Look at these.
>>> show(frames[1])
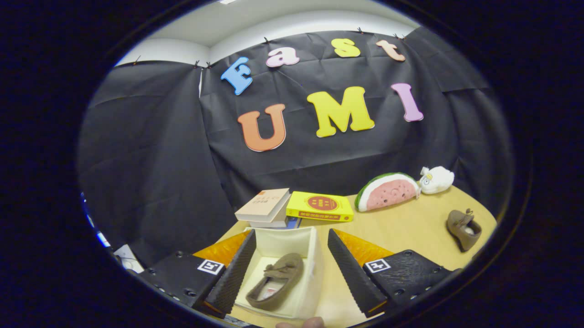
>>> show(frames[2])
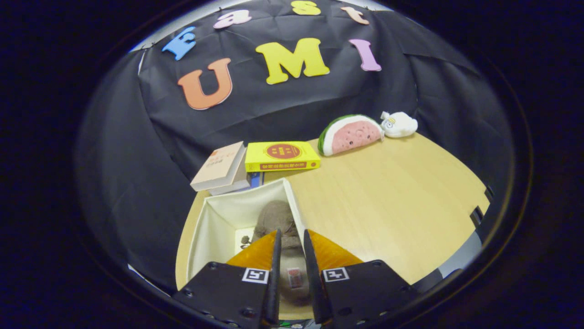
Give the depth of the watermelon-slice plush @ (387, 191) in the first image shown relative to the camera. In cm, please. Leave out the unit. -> 50.9
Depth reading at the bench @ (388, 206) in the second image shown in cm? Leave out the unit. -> 32.2
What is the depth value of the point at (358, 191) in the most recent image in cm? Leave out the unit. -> 40.0
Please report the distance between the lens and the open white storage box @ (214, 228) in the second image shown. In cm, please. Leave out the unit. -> 26.1
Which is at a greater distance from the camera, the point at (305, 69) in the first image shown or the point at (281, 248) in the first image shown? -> point at (305, 69) in the first image shown
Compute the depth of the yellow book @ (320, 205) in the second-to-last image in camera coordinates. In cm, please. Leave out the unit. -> 56.8
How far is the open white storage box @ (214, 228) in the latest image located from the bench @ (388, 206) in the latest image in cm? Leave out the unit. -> 43.3
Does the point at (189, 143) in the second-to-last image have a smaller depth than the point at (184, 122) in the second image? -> no
